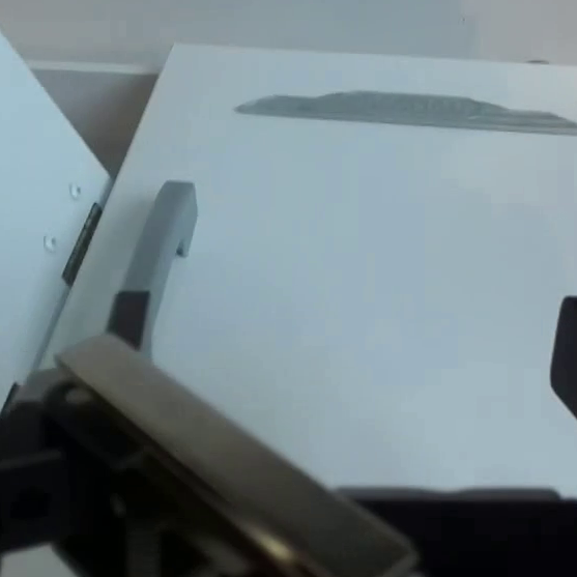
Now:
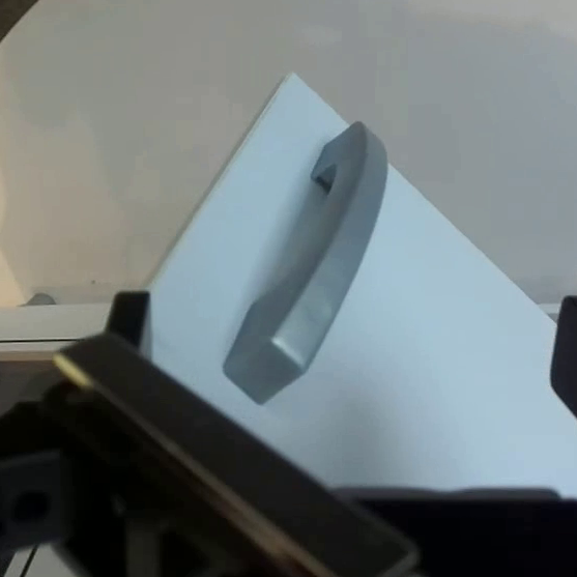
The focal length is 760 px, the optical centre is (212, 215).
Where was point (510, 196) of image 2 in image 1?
out of view
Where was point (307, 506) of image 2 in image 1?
on the gripper
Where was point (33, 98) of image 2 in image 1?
out of view
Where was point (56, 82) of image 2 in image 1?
out of view
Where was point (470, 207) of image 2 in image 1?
out of view
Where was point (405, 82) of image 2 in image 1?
out of view
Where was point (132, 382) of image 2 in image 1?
on the gripper
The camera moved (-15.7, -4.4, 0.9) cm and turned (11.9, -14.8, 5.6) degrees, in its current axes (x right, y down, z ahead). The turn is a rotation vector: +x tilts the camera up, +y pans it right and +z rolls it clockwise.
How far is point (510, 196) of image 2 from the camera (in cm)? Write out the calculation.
In image 1: out of view, so can't triangulate
Depth by eye ≈ 47.9 cm
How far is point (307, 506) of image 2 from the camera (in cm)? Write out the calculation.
In image 1: it moves with the camera, so can't triangulate
Depth by eye ≈ 8.2 cm
